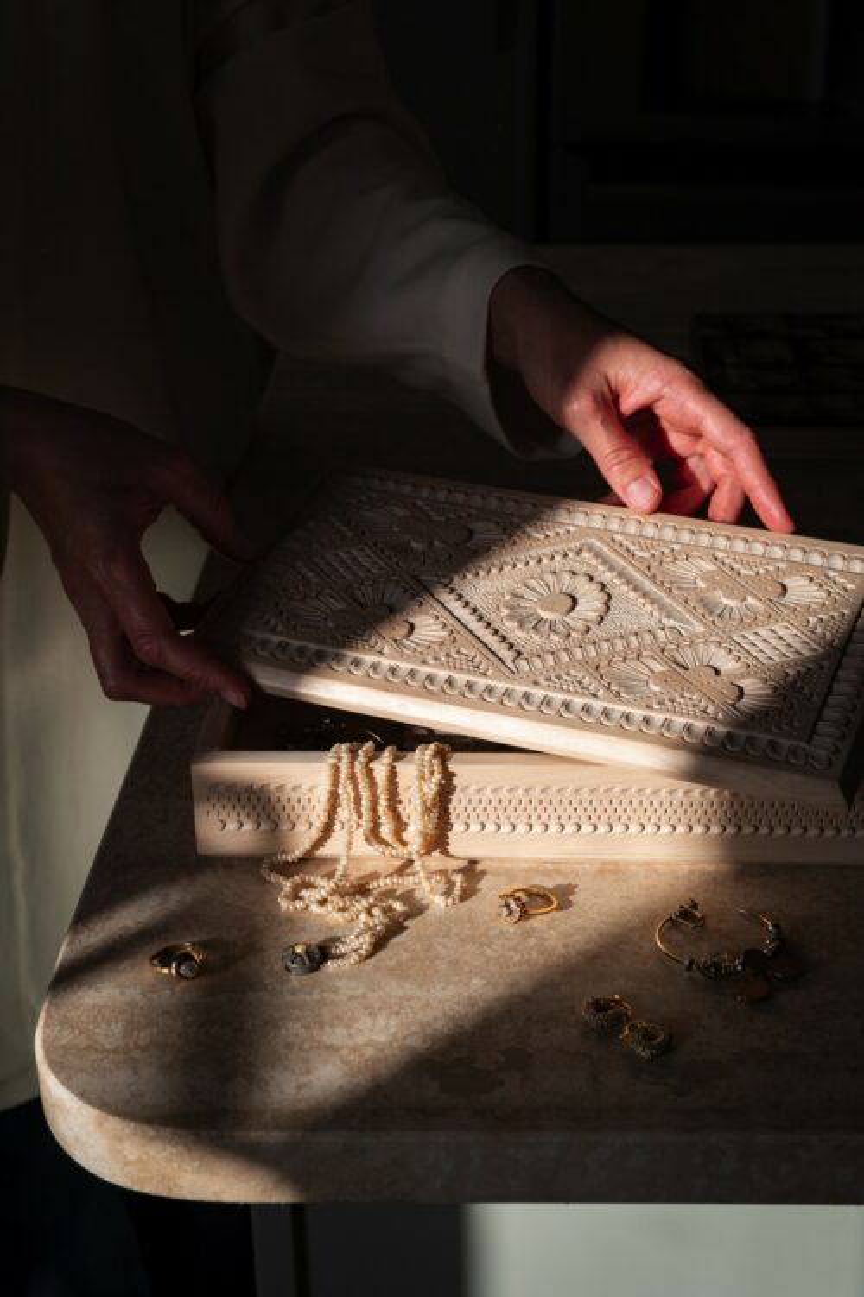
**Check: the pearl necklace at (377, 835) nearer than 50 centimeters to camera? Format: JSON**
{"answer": false}

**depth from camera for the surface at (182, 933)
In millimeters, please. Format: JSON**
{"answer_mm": 1223}

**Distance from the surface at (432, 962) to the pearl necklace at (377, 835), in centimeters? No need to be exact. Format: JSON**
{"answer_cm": 8}

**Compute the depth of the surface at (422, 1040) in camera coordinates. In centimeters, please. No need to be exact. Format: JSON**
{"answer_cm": 115}

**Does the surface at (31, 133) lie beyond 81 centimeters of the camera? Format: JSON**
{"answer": true}

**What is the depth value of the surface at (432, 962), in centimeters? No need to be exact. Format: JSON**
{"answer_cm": 120}

